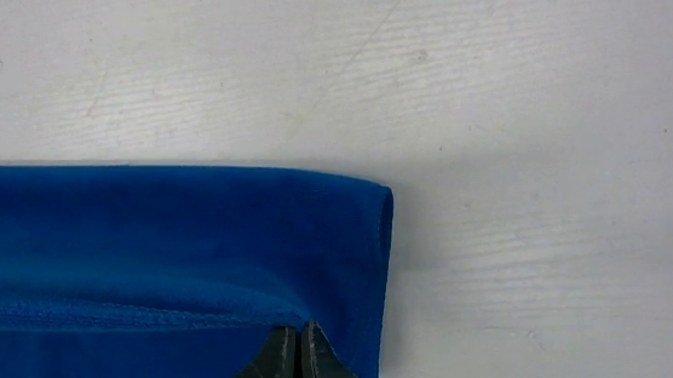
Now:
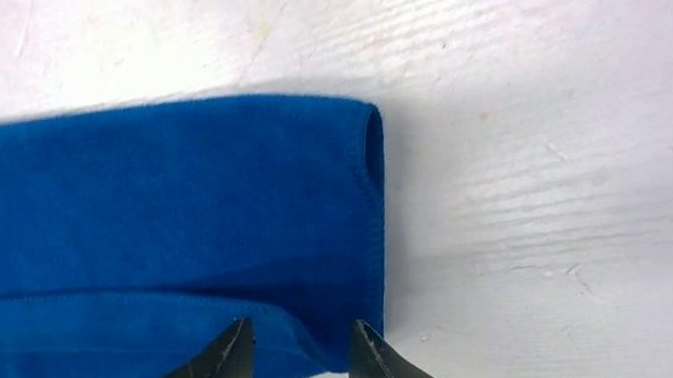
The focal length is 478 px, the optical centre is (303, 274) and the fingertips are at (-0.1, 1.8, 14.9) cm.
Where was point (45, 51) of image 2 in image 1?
[110, 114]
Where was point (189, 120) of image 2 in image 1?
[235, 182]
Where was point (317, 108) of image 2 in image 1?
[343, 185]
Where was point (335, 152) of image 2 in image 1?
[356, 221]
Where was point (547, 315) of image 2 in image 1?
[510, 369]
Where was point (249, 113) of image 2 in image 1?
[288, 183]
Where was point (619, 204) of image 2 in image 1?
[569, 283]
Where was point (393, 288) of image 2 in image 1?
[388, 336]
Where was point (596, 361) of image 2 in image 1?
out of view
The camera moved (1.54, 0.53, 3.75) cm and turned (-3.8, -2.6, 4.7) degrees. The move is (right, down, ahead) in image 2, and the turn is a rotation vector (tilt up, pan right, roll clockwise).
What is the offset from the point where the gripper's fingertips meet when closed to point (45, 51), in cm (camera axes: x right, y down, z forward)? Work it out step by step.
Match in image 1: (110, 114)
Lens distortion: small
With the camera's turn undone = (110, 114) rotated by (3.8, 2.6, -4.7) degrees = (117, 97)
Parallax in x = 117 − 45 = 72 px
Pixels from centre = 117 − 303 = -186 px
Depth = (focal length × move right − pixels from centre × move ahead) ÷ parallax = (478 × 1.54 − (-186) × 3.75) ÷ 72 = (736.12 − (-697.5)) ÷ 72 = 1433.62 ÷ 72 = 19.9 cm
Right of the camera ≈ -10.9 cm
Down from the camera ≈ -9.4 cm
Offset = (right, down, depth) − fingertips = (-10.9, -9.4, 19.9) − (-0.1, 1.8, 14.9) = (-10.8, -11.2, 5.0) cm
Between the fingers? no
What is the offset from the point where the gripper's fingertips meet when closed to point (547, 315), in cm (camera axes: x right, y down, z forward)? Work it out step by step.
Match in image 1: (510, 369)
Lens distortion: small
With the camera's turn undone = (510, 369) rotated by (3.8, 2.6, -4.7) degrees = (540, 320)
Parallax in x = 540 − 547 = -7 px, too small to triangulate
Depth ≈ 18.5 cm
Right of the camera = (x − centre x) × depth ÷ focal length = (547 − 303) × 18.5 ÷ 478 = 9.4 cm
Down from the camera = (y − centre y) × depth ÷ focal length = (315 − 274) × 18.5 ÷ 478 = 1.6 cm
Offset = (right, down, depth) − fingertips = (9.4, 1.6, 18.5) − (-0.1, 1.8, 14.9) = (9.5, -0.2, 3.6) cm
Between the fingers? no
